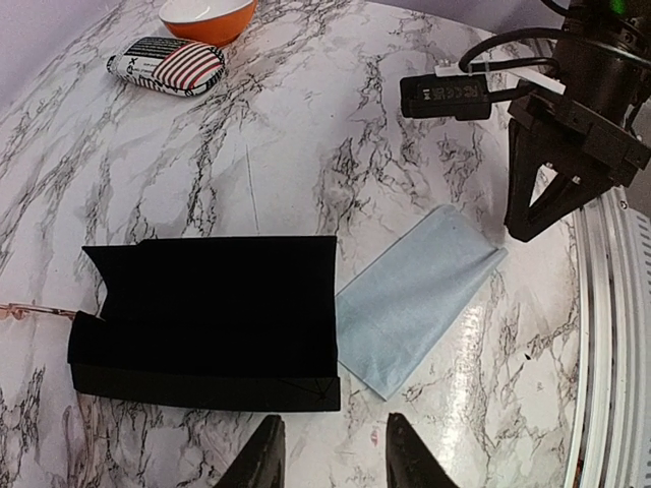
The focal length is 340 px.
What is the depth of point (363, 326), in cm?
20.9
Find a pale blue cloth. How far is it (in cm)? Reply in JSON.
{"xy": [397, 309], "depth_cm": 21.2}
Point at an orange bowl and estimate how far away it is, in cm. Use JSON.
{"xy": [216, 22], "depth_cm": 29.0}
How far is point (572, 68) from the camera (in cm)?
14.0
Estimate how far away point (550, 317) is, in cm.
21.7
